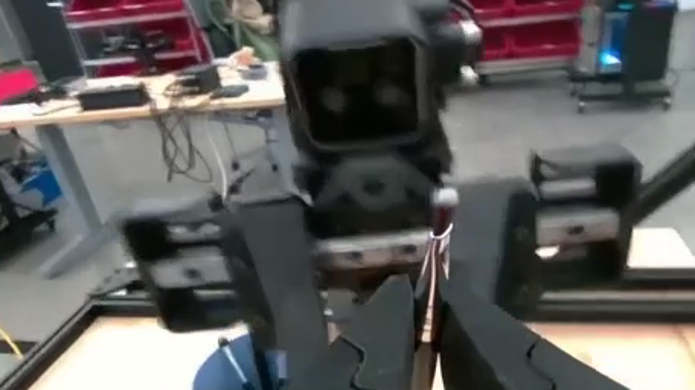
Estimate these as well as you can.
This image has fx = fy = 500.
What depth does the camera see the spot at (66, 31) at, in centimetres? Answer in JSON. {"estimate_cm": 473.9}
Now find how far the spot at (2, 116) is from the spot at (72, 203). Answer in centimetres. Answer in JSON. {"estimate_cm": 64.8}
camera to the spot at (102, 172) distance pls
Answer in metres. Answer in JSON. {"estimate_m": 3.522}
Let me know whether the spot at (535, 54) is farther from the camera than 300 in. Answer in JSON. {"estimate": false}
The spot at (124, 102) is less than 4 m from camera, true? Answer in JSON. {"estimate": true}
